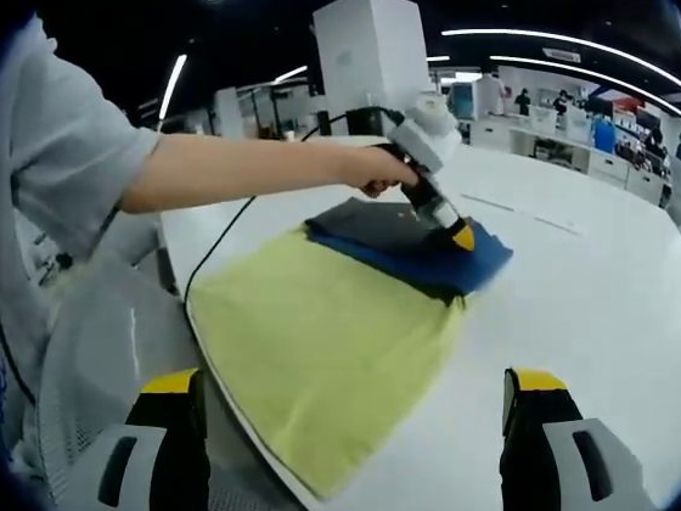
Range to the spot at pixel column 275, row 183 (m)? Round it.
0.25 m.
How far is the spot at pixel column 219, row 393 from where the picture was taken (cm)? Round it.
22 cm.
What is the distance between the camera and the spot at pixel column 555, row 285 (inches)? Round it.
10 in.
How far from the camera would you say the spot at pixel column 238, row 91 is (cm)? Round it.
491 cm.
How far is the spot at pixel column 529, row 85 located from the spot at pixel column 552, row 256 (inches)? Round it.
248 in.
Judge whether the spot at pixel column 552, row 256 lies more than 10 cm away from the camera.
Yes.
